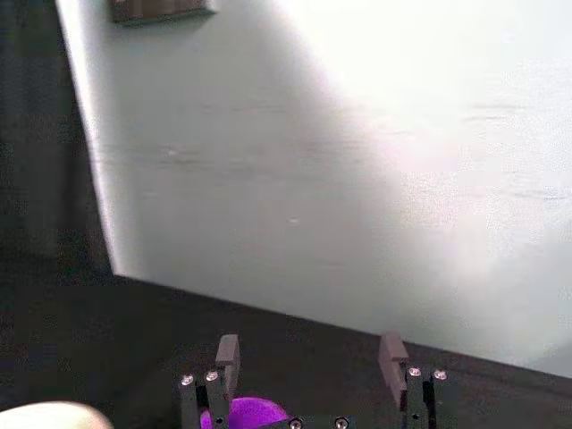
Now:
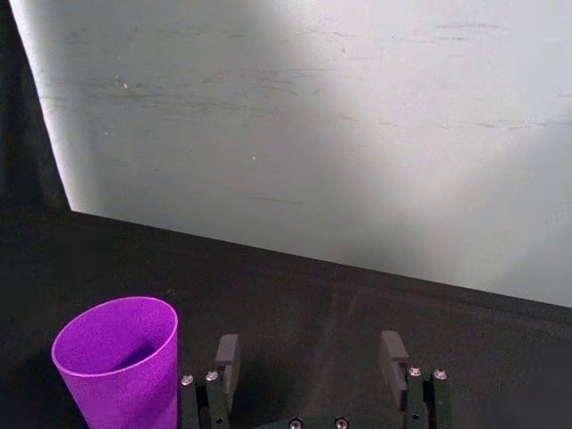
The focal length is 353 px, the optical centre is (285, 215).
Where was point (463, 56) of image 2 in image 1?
[498, 133]
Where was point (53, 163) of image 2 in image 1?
[100, 222]
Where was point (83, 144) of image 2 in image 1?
[128, 204]
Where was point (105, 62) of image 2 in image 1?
[155, 131]
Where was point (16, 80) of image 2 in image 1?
[75, 149]
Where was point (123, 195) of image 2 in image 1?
[163, 252]
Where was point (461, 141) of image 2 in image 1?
[500, 210]
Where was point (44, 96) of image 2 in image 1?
[96, 161]
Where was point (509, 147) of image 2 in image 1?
[549, 217]
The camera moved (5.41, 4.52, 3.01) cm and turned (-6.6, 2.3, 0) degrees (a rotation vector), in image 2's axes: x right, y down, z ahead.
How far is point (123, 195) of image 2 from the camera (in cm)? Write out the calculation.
Same point in image 1: (163, 252)
Lens distortion: small
Corrected for the turn = (163, 252) rotated by (6.6, -2.3, 0) degrees = (148, 211)
Parallax in x = 148 - 123 = 25 px
Pixels from centre = 148 - 285 = -137 px
Depth = (focal length * move right - pixels from centre * move ahead) / parallax = (353 * 5.41 - (-137) * 3.01) / 25 = (1909.73 - (-412.37)) / 25 = 2322.1 / 25 = 92.9 cm
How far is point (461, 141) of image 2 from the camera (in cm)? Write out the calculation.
Same point in image 1: (500, 210)
Lens distortion: small
Corrected for the turn = (500, 210) rotated by (6.6, -2.3, 0) degrees = (483, 170)
Parallax in y = 170 - 141 = 29 px
Pixels from centre = 170 - 215 = -45 px
Depth = (focal length * move down - pixels from centre * move ahead) / parallax = (353 * 4.52 - (-45) * 3.01) / 29 = (1595.56 - (-135.45)) / 29 = 1731.01 / 29 = 59.7 cm
